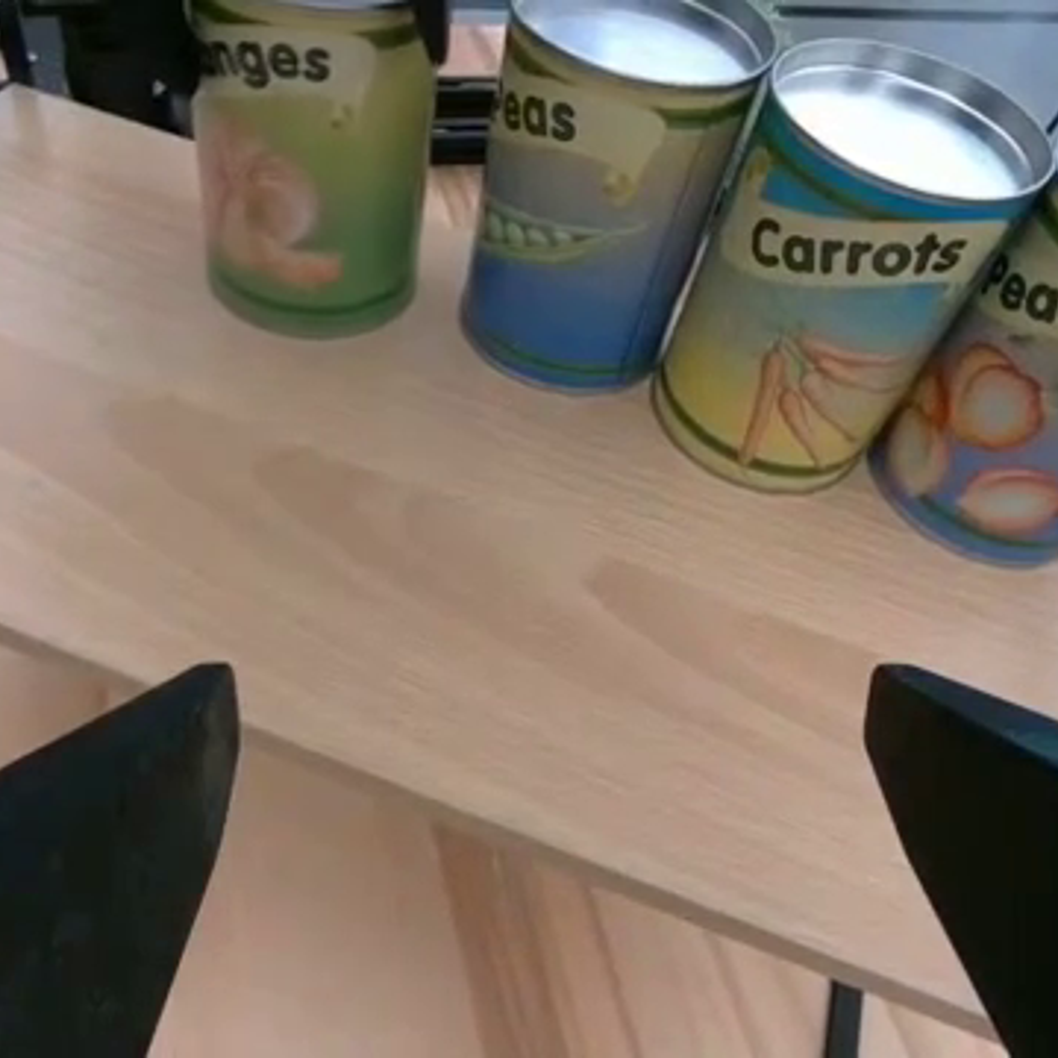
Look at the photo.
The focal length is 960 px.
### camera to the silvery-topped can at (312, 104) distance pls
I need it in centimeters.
23.1 cm

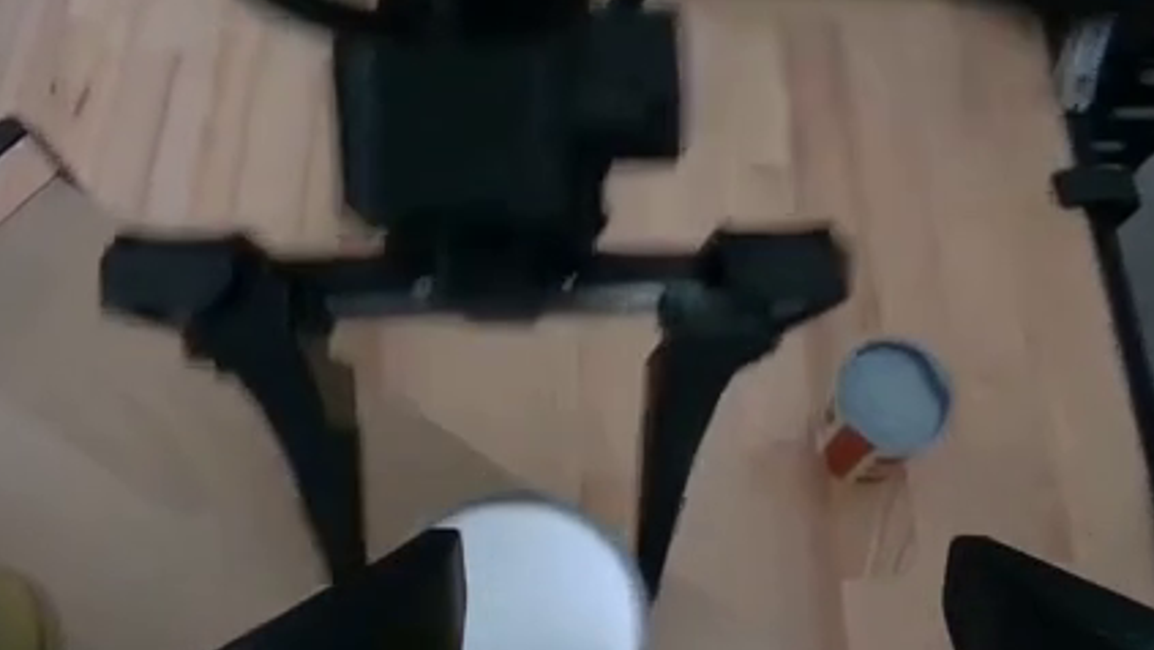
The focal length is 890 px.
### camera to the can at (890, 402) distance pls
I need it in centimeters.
46.4 cm

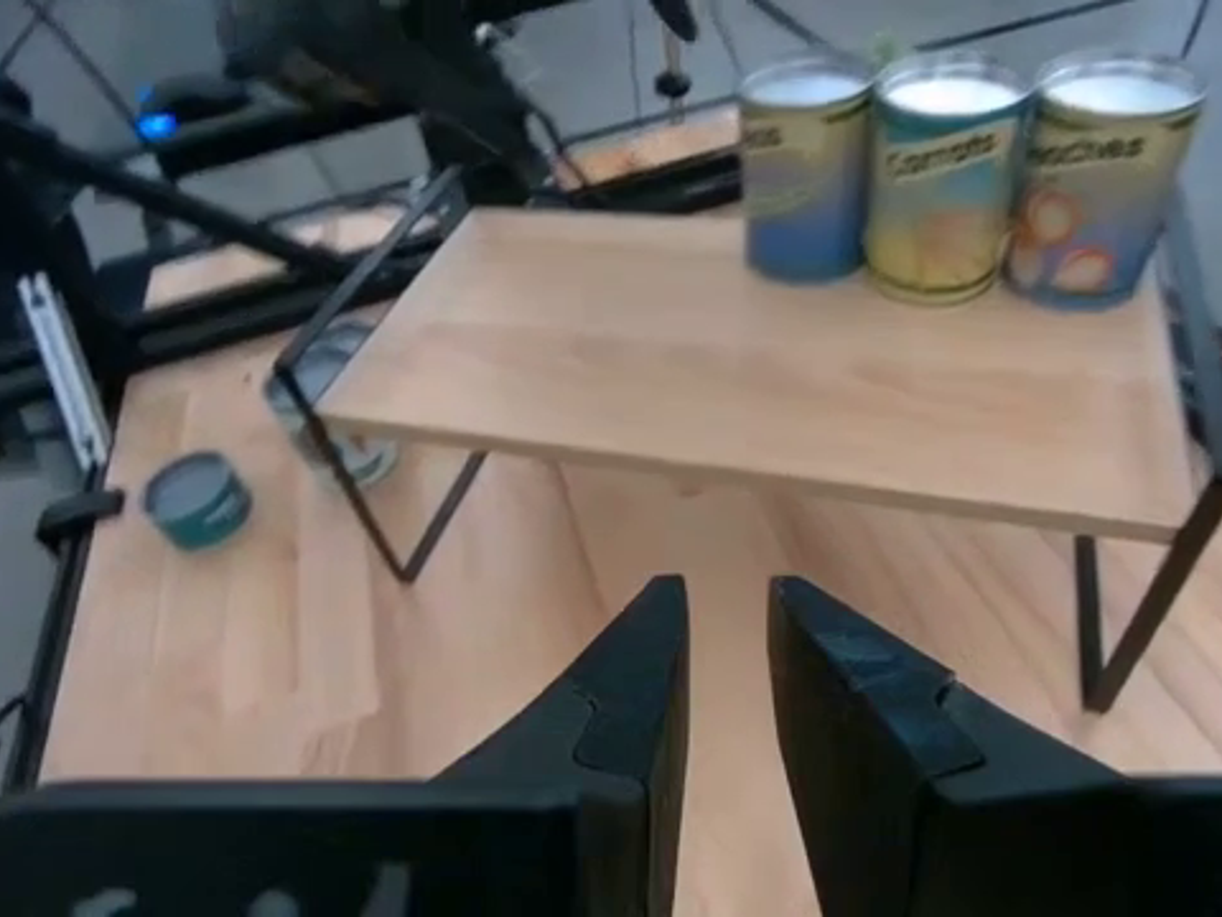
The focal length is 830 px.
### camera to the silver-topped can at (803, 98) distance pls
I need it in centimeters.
37.4 cm

